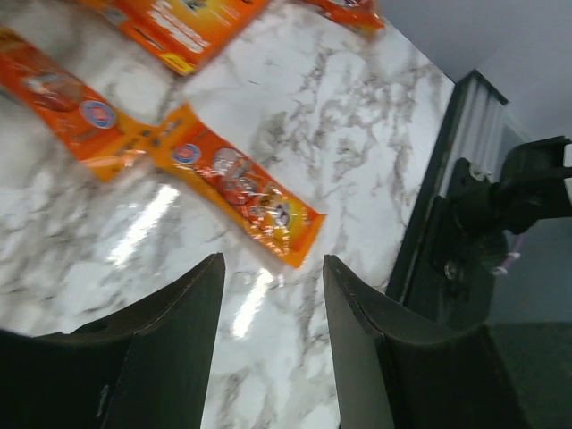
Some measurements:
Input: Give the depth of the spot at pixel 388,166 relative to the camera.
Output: The camera is 46.4cm from the spot at pixel 388,166.
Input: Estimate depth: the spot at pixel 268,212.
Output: Maybe 33.2cm.
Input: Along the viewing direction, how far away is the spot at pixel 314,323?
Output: Roughly 34.8cm from the viewpoint.
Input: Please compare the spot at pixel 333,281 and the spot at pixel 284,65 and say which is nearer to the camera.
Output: Pretty sure it's the spot at pixel 333,281.
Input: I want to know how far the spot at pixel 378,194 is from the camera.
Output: Its depth is about 44.0cm.
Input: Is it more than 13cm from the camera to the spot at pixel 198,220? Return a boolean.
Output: true
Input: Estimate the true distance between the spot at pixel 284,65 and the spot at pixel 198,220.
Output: approx 23.3cm
